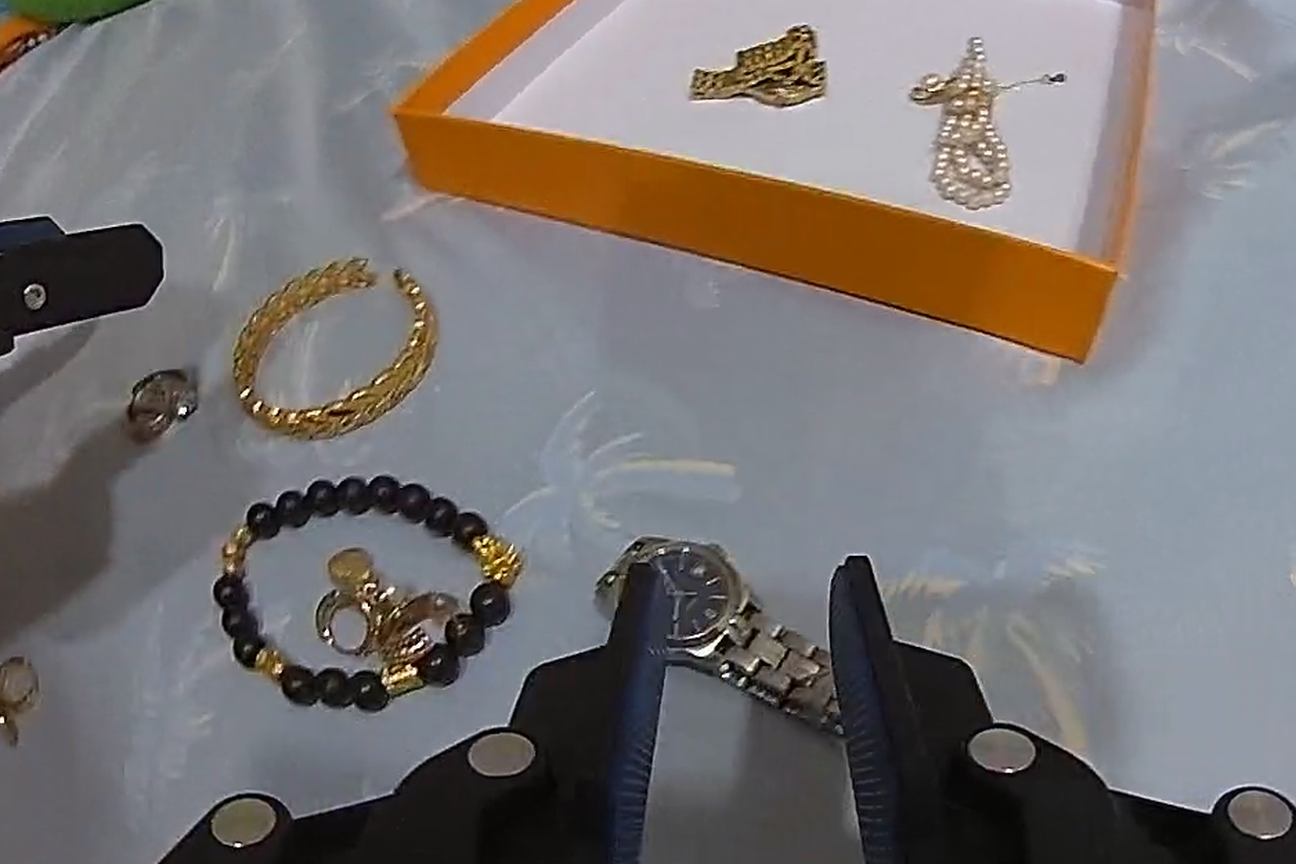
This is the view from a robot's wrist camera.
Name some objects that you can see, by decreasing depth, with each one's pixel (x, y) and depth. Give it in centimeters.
- gold earring: [786, 71]; 26.3 cm
- gold earring: [971, 166]; 23.9 cm
- silver ring: [161, 400]; 20.0 cm
- gold bracelet: [361, 407]; 19.1 cm
- gold earring: [360, 588]; 16.0 cm
- silver ring: [418, 626]; 15.5 cm
- silver wristwatch: [721, 631]; 15.1 cm

